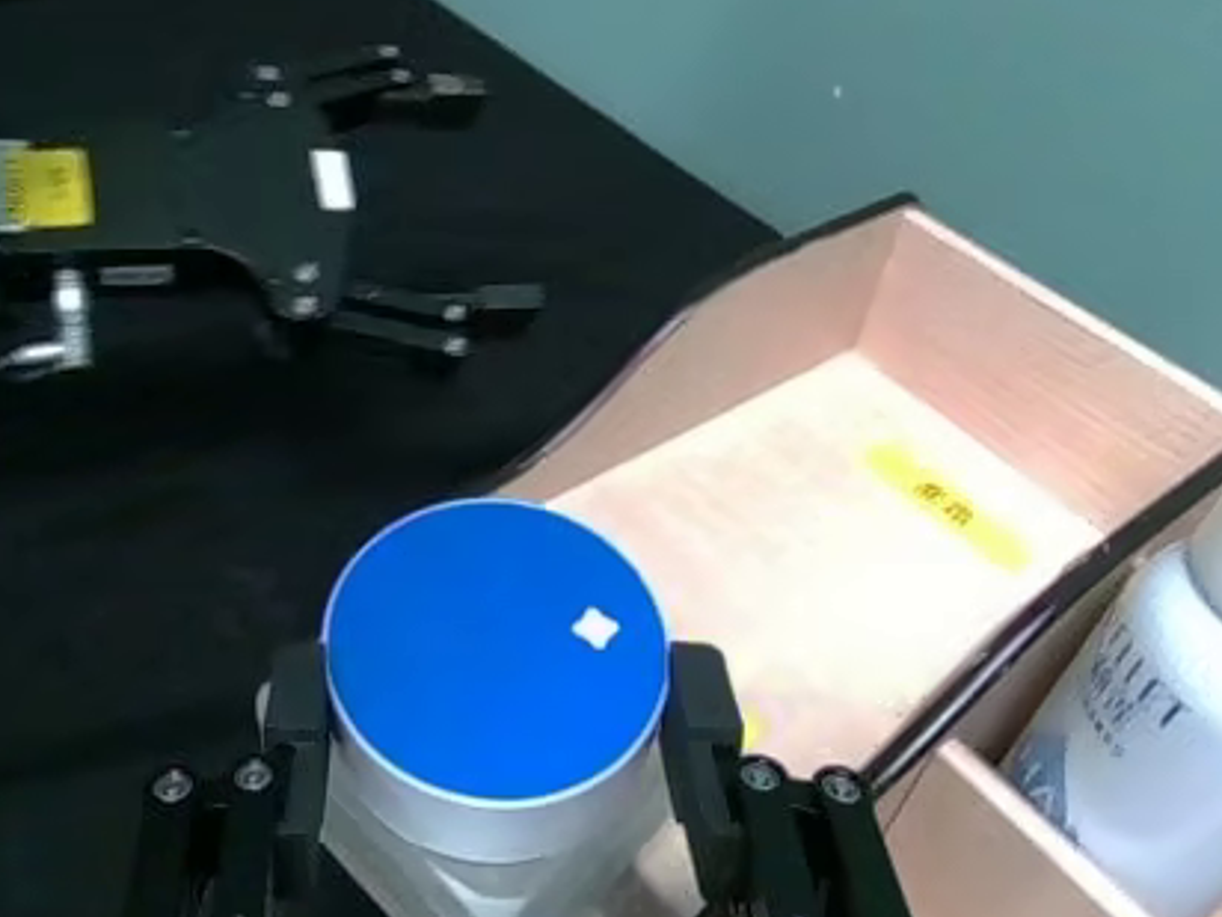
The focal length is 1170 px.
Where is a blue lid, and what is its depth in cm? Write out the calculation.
Pixel: (493, 633)
Edge pixels: (327, 649), (665, 649)
Span in pixels = 665 - 327 = 338 px
Actual span ≈ 4.4 cm
Depth = focal length · actual span / span in pixels = 1170 · 4.4 / 338 = 15.2 cm
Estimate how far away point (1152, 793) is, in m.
0.206
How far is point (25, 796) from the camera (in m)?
0.321
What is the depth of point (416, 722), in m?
0.146
